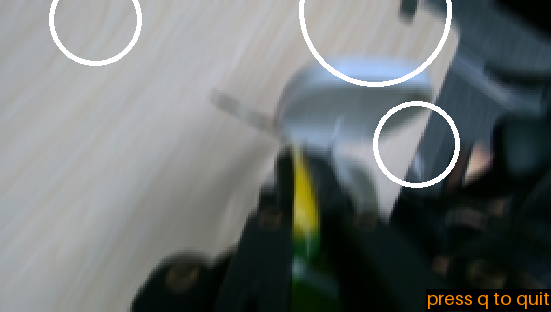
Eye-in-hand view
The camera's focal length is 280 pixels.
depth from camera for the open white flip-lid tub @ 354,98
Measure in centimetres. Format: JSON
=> {"result_cm": 15.0}
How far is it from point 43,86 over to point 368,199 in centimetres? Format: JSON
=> {"result_cm": 30.6}
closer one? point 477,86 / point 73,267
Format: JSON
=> {"result": "point 73,267"}
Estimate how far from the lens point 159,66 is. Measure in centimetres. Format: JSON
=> {"result_cm": 29.0}
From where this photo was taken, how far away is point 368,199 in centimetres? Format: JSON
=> {"result_cm": 19.5}
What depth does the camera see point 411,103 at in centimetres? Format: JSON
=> {"result_cm": 14.6}
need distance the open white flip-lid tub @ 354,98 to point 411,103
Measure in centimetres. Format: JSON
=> {"result_cm": 2.9}
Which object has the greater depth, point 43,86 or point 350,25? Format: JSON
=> {"result": "point 350,25"}
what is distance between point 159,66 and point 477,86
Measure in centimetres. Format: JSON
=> {"result_cm": 138.7}
